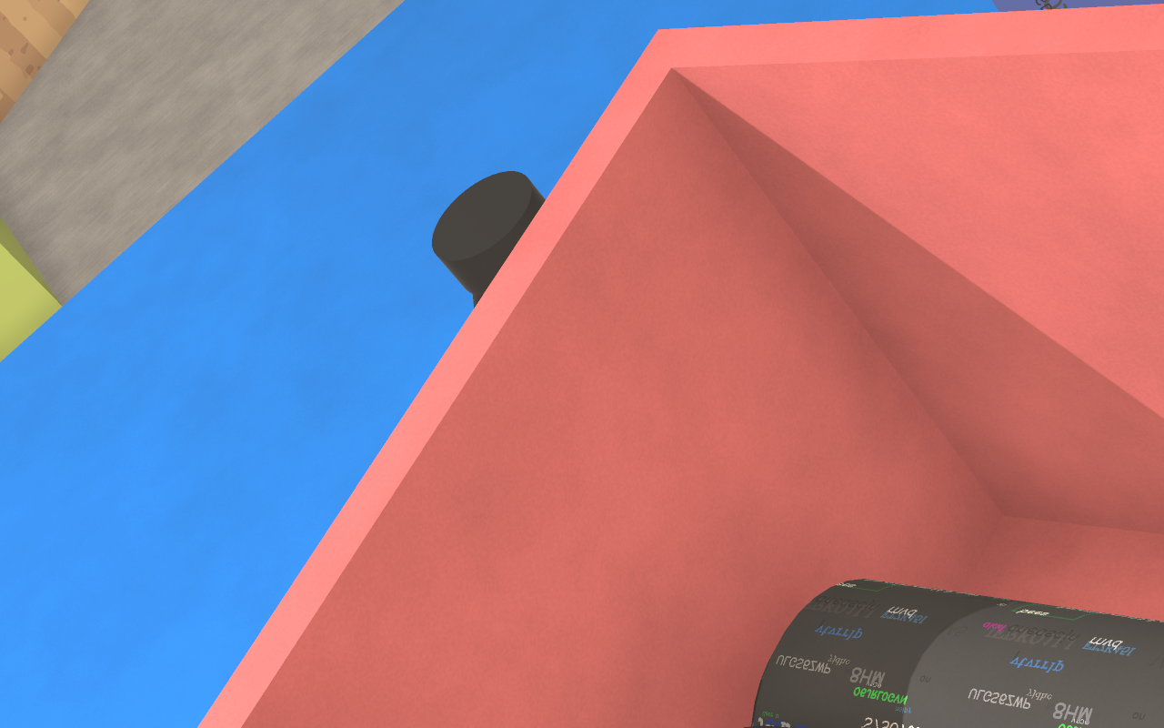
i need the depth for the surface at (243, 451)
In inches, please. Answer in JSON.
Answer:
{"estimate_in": 37.0}
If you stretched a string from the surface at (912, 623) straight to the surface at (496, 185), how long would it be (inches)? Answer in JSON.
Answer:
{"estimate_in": 6.4}
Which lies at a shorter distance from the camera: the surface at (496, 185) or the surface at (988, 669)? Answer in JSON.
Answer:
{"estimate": "surface at (988, 669)"}
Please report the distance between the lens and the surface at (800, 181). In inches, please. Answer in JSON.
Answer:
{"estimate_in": 24.6}
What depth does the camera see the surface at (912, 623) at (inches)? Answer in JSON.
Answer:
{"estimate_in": 23.7}
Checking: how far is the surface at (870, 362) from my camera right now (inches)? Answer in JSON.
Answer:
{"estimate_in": 26.2}
